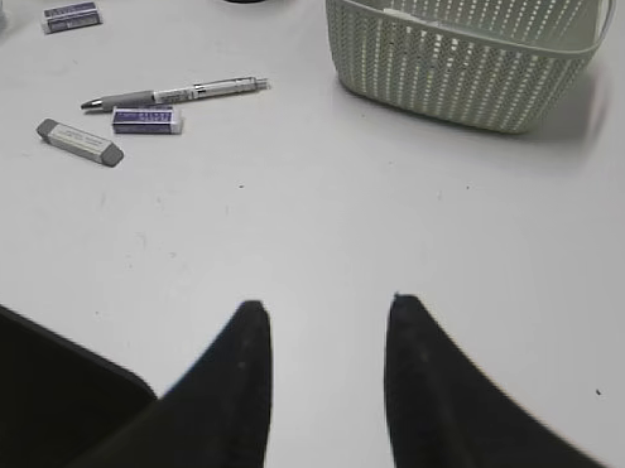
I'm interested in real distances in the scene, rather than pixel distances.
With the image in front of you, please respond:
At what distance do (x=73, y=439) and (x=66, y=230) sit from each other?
2.641ft

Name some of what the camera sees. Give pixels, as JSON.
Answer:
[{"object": "basket", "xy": [469, 27]}]

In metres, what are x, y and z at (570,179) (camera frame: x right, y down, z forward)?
(0.192, -0.041, 0.456)

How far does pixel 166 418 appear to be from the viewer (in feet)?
0.261

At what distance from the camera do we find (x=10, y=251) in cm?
40.9

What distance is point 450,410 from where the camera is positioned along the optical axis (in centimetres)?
8.0

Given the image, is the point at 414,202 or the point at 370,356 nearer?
the point at 370,356

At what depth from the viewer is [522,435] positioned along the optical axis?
0.244 ft

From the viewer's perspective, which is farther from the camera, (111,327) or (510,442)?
(111,327)

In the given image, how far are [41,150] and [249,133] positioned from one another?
0.151m

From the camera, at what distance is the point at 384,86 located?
0.479 meters

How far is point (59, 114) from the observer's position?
1.594 ft

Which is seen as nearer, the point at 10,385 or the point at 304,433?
the point at 304,433

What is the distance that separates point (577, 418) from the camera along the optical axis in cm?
34.7

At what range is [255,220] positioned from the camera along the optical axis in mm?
428

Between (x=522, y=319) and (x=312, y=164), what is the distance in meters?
0.184

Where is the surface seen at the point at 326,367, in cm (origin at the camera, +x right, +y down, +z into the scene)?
(0.8, 7.8, 36.4)

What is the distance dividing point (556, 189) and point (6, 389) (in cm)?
105.4
